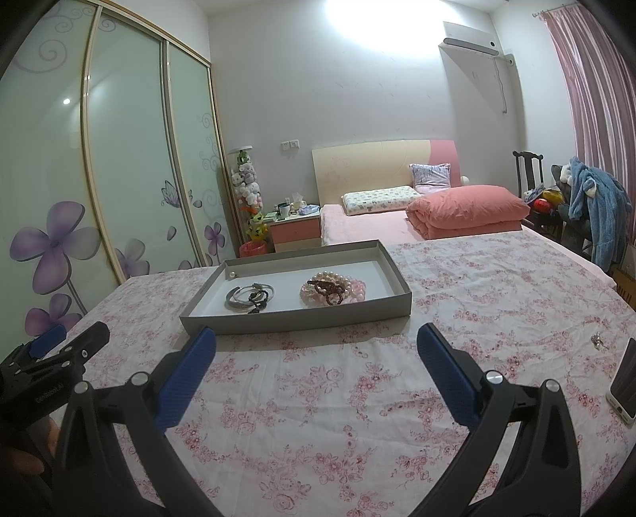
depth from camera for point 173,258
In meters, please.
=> 1.373 m.
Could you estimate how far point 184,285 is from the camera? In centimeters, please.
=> 50.3 cm.
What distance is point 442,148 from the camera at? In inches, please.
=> 80.4 in.
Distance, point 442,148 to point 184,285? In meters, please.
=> 2.495 m.
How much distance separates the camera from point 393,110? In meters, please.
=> 1.994 m.
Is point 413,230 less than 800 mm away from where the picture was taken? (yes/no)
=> No.
